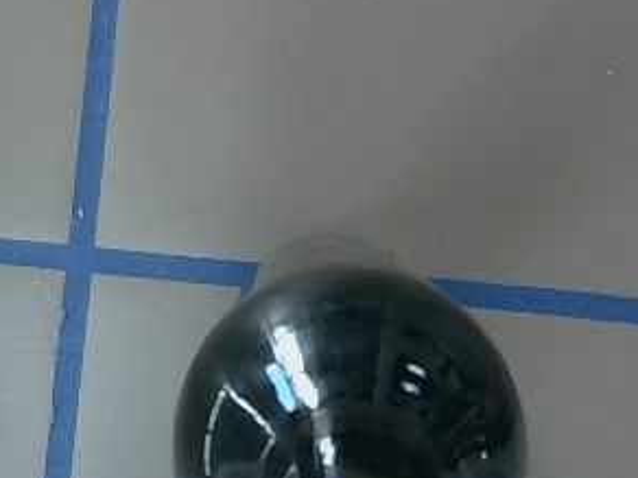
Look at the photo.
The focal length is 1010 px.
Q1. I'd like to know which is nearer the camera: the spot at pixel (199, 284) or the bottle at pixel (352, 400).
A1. The bottle at pixel (352, 400)

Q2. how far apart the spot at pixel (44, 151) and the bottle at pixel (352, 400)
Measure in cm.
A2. 23.0 centimeters

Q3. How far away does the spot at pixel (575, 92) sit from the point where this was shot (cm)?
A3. 38.0 centimeters

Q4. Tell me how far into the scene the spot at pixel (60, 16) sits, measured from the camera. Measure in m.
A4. 0.377 meters

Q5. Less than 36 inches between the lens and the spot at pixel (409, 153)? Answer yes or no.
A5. Yes

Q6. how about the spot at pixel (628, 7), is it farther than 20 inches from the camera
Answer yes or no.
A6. No

